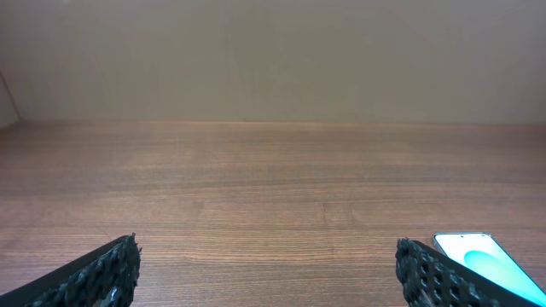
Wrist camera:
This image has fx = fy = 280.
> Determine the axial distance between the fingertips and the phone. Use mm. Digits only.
160
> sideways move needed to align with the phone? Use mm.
right 225
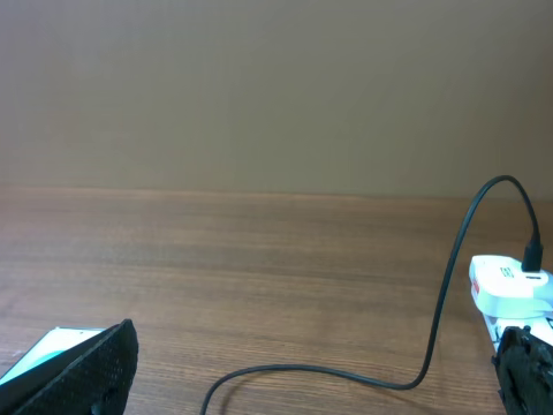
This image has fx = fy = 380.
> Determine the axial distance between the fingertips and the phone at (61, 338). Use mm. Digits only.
185
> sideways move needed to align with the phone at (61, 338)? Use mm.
left 236
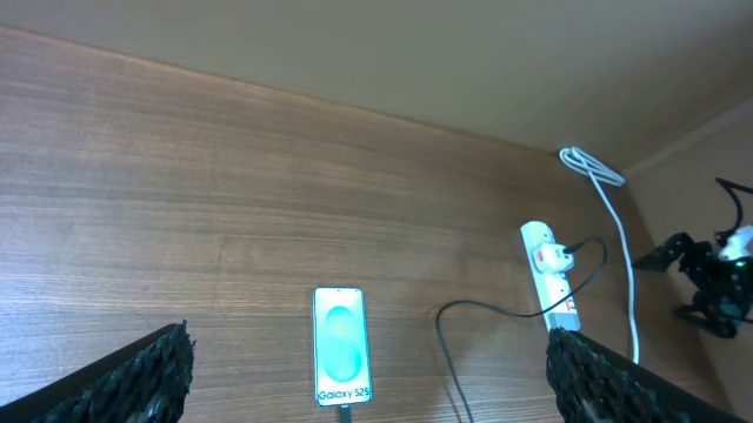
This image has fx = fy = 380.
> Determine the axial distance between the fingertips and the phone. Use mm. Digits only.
299
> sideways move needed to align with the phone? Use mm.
left 46
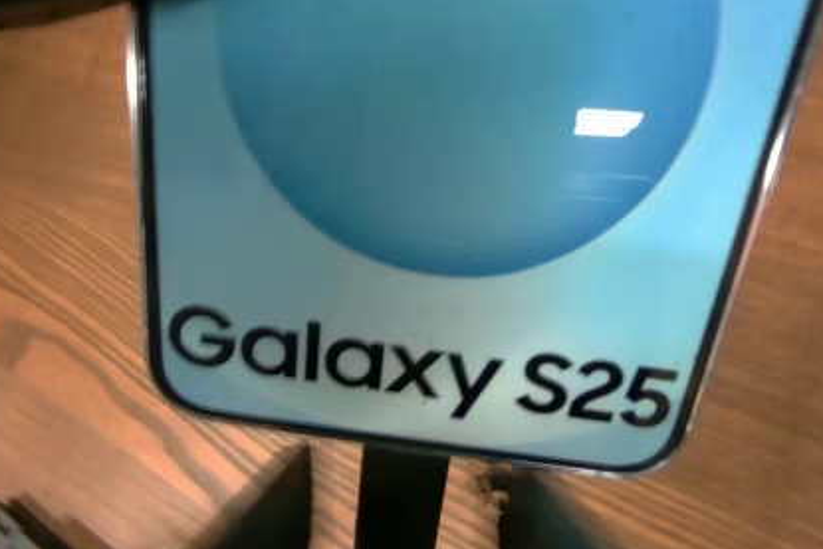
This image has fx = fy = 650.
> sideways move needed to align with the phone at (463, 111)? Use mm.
right 6
